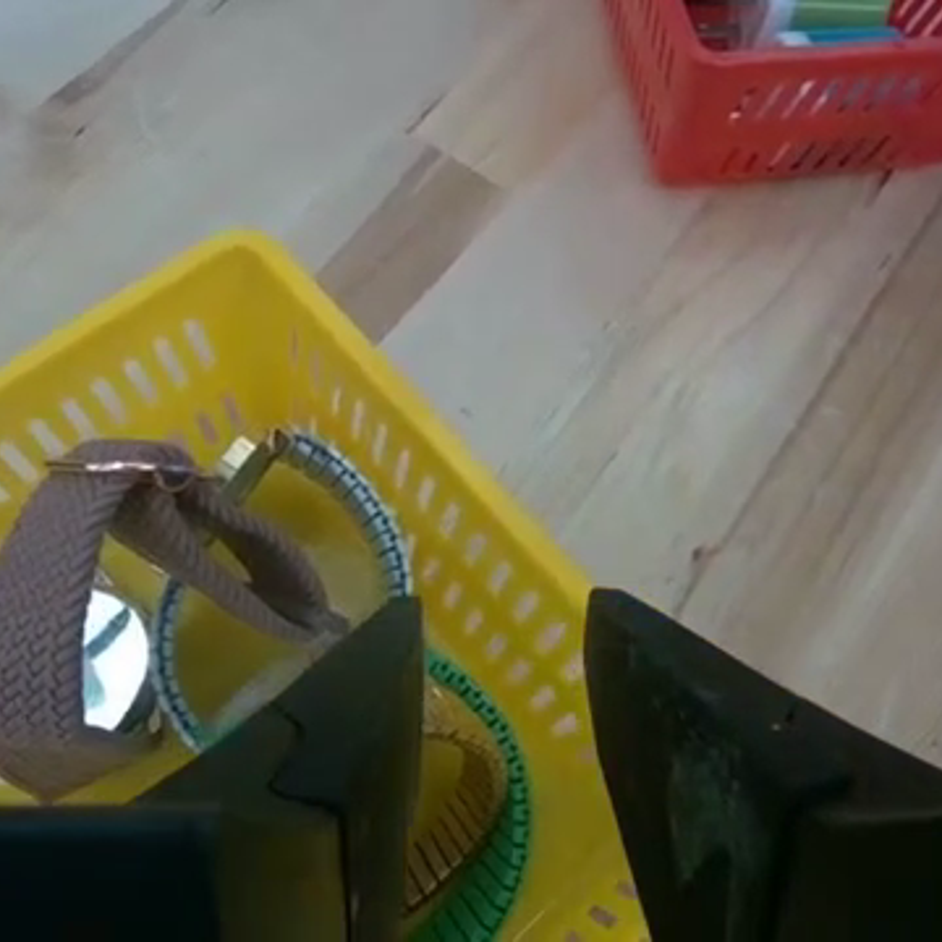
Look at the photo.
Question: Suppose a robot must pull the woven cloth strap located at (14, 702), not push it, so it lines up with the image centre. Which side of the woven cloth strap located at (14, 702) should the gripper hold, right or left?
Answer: Right

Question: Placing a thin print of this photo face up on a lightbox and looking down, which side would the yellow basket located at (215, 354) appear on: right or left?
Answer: Left

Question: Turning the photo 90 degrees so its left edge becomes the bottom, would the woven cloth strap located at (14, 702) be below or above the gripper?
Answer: Below

